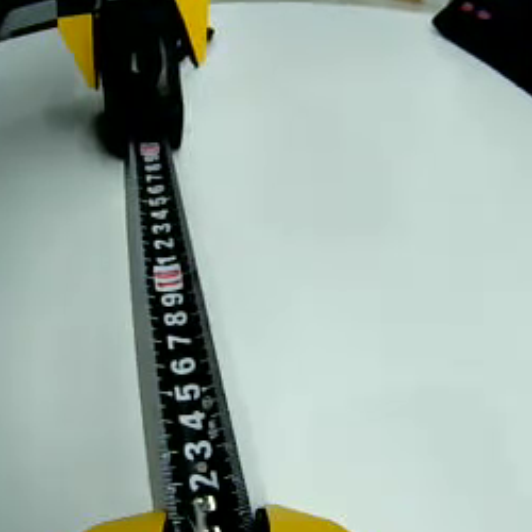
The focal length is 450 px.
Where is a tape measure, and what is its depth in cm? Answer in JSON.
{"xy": [207, 507], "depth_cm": 11.8}
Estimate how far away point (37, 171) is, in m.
0.256
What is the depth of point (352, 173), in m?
0.238
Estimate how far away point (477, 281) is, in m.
0.185
